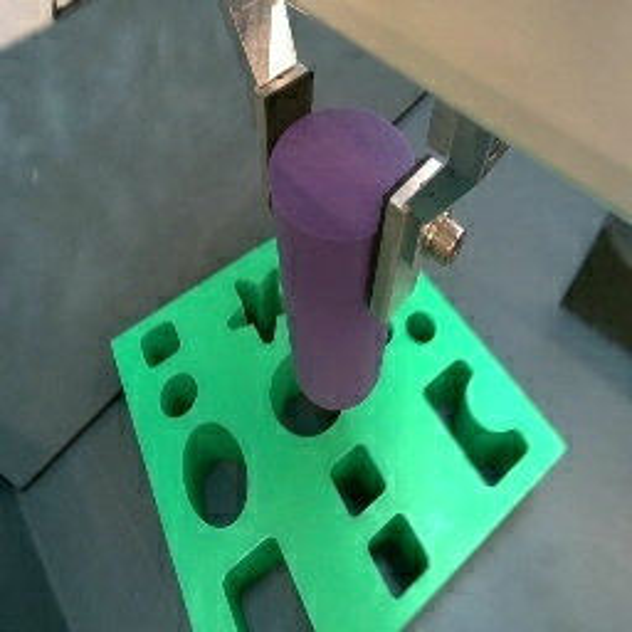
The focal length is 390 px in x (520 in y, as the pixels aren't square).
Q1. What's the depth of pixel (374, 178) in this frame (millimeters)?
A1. 124 mm

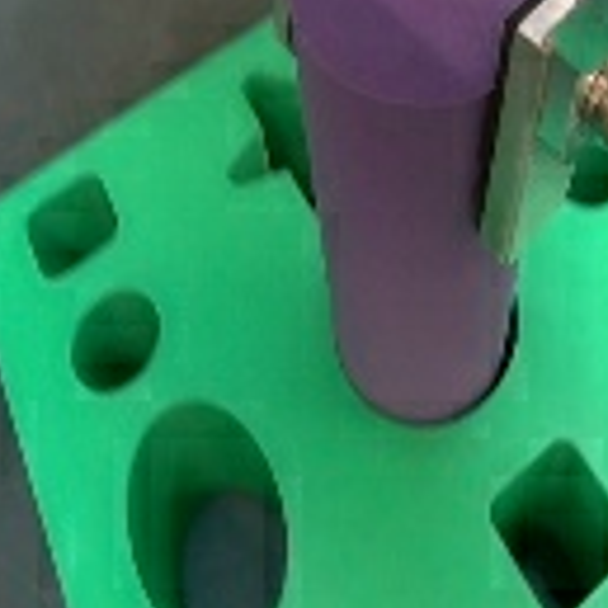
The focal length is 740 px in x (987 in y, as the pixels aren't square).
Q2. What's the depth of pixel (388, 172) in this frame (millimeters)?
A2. 126 mm

